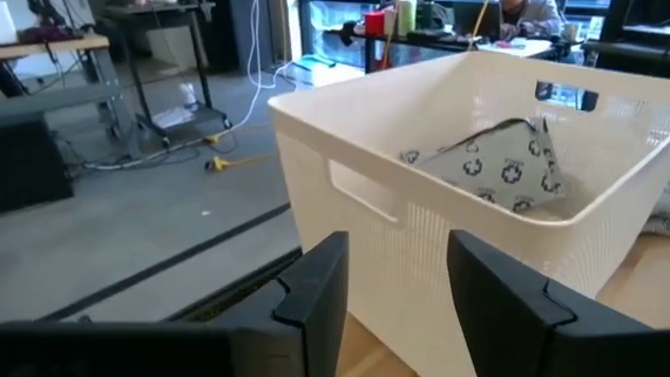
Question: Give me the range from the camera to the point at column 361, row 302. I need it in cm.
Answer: 36.9 centimetres

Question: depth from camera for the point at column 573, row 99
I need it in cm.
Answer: 44.1 centimetres

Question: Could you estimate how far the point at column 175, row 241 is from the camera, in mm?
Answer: 1890 millimetres

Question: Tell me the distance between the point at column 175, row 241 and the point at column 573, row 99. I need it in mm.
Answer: 1834 millimetres

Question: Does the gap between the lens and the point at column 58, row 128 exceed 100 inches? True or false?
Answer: True

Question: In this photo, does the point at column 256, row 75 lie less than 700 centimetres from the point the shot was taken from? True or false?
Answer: True

